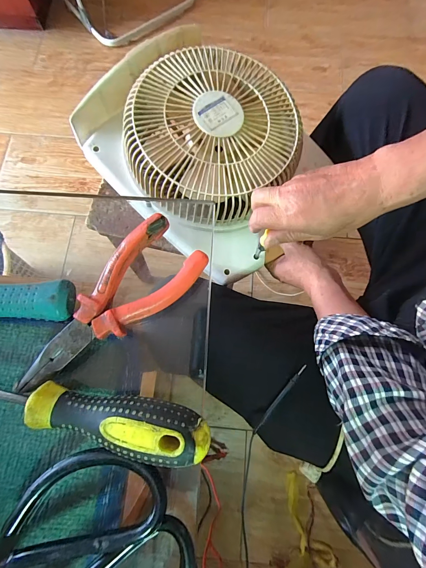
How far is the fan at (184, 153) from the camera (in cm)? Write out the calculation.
Endpoints: (86, 93), (266, 258)
Physical size ≈ 37.0 cm
Apparent size = √((266 - 86)² + (258 - 93)²) = 244 px
Focal length ≈ 290 px
Distance from the camera = focal length · physical size / apparent size = 290 · 37.0 / 244 = 44.0 cm
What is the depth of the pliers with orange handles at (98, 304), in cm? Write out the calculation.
Endpoints: (168, 223), (14, 390)
Physical size ≈ 14.3 cm
Apparent size = √((168 - 14)² + (390 - 223)²) = 227 px
Distance from the camera = focal length · physical size / apparent size = 290 · 14.3 / 227 = 18.3 cm
